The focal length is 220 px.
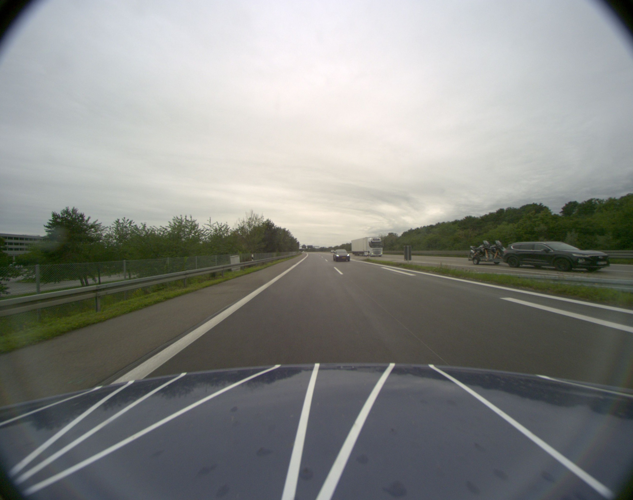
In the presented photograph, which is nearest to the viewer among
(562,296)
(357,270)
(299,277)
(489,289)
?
(562,296)

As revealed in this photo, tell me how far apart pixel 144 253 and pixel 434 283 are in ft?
78.5

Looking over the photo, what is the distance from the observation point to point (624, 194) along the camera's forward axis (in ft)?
135

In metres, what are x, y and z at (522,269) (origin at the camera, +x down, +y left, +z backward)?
(1.08, -13.00, -14.10)

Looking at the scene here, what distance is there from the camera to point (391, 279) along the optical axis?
11.6 meters

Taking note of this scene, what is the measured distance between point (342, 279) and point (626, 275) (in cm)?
1352

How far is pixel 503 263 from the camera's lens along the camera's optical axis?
610 inches

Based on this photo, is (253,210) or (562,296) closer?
(562,296)

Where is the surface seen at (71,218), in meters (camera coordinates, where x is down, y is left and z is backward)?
(-4.36, 31.85, -28.70)

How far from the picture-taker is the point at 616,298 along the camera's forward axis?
564 cm

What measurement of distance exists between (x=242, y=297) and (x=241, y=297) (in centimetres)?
6

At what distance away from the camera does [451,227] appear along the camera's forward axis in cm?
4623

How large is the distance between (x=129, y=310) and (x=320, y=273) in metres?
10.7

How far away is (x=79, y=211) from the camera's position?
1139 inches

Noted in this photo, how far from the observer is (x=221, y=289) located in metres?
10.4

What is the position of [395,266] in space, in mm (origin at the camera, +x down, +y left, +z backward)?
(1228, -6652, -18993)

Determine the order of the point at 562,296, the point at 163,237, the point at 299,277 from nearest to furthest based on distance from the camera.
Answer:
1. the point at 562,296
2. the point at 299,277
3. the point at 163,237

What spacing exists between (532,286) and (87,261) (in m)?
45.2

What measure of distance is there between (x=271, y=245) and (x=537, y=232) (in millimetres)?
42284

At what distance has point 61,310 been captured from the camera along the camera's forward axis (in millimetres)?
5117

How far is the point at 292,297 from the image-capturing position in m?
8.03

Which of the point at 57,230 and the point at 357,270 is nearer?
the point at 357,270

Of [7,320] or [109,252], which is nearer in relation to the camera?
[7,320]
